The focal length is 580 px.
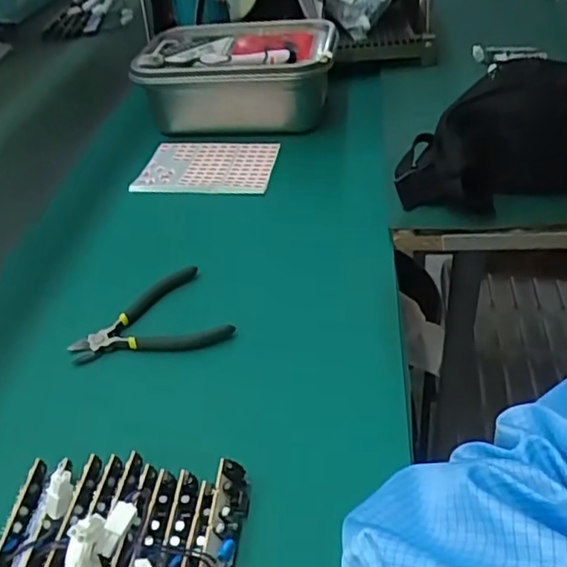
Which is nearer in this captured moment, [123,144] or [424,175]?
[424,175]

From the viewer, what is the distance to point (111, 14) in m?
1.125

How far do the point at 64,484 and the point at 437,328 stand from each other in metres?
0.639

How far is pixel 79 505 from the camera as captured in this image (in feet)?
1.111

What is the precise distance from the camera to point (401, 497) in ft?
1.036

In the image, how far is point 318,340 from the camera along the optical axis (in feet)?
2.496

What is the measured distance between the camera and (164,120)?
27.96 inches

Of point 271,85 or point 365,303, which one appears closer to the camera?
point 271,85

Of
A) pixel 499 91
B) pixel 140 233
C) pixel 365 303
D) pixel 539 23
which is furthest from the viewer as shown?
pixel 539 23

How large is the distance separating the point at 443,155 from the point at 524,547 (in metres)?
0.359

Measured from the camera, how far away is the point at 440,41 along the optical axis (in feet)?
2.653

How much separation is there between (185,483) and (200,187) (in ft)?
1.166

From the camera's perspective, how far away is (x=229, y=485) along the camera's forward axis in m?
0.336

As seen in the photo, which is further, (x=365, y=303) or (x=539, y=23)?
(x=539, y=23)

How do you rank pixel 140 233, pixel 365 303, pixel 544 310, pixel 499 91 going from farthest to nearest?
1. pixel 544 310
2. pixel 365 303
3. pixel 140 233
4. pixel 499 91

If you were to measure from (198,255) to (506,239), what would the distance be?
327mm

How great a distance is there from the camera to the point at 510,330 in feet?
3.845

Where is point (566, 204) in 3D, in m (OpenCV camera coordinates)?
(0.257, -0.071, 0.523)

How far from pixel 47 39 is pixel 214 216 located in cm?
72.7

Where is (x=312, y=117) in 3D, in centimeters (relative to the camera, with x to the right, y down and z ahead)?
(3.6, -20.4, 70.8)

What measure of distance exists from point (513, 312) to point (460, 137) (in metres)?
0.726

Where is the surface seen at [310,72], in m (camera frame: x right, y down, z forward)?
(0.030, -0.235, 0.642)

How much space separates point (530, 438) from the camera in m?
0.323
